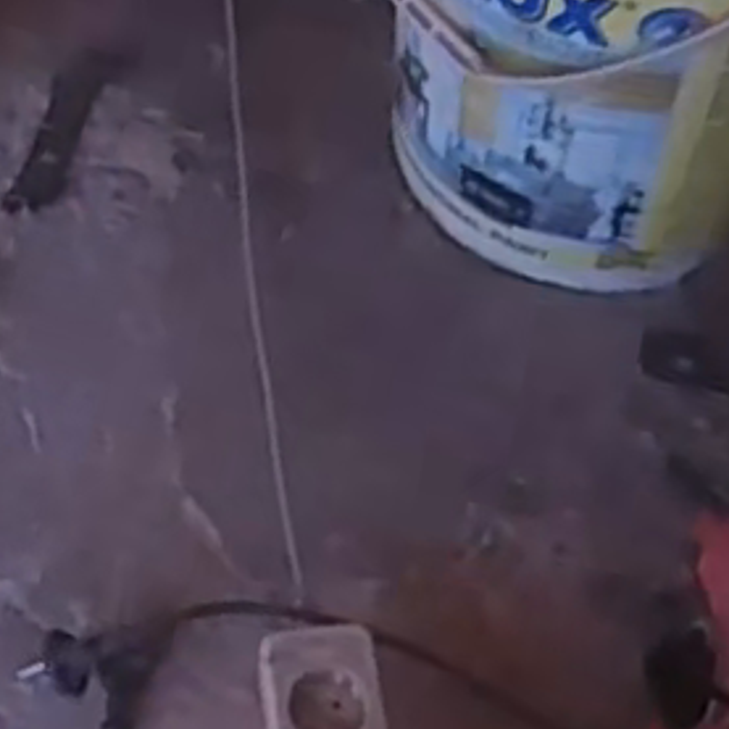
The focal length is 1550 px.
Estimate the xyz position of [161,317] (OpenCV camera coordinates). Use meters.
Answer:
(-0.129, -0.030, 0.986)

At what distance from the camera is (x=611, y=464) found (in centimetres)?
93.8

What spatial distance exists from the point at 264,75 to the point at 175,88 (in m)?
0.065

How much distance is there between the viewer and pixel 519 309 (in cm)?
100.5

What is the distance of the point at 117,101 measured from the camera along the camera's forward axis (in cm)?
107.9

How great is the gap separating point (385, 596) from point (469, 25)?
0.321 m

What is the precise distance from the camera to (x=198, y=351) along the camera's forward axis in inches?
38.23

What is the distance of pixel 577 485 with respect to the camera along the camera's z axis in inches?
36.61

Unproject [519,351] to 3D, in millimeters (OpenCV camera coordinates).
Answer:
(95, -10, 991)

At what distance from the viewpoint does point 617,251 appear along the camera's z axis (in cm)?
96.9

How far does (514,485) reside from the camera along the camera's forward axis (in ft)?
3.072

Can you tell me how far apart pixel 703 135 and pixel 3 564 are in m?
0.466

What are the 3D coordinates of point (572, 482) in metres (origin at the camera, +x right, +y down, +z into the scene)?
(0.118, 0.066, 0.931)

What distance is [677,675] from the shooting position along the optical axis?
0.747m

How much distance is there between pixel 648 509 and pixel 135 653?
0.300 m

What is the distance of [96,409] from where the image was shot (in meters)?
0.954
